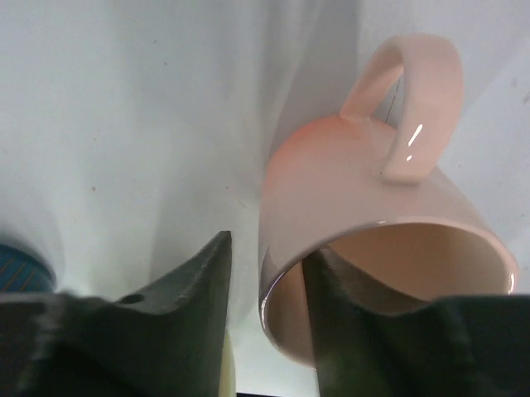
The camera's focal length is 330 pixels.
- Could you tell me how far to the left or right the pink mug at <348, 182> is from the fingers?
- 27 millimetres to the right
